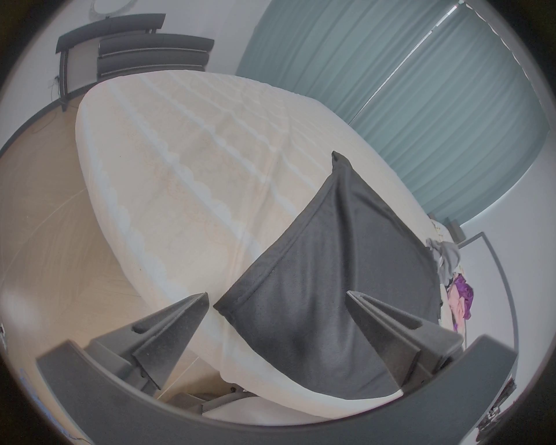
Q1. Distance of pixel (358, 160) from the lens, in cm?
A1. Pixel (358, 160) sits about 46.6 centimeters away.

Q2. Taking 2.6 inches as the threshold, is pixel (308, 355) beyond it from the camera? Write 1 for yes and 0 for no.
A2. 1

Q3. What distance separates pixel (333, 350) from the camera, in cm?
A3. 10.7 centimeters, roughly.

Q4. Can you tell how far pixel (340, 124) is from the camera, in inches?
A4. That's 30.9 inches.

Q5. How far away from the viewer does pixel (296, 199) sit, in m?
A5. I'd estimate 0.194 meters.

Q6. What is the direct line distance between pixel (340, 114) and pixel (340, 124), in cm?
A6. It's about 70.8 centimeters.

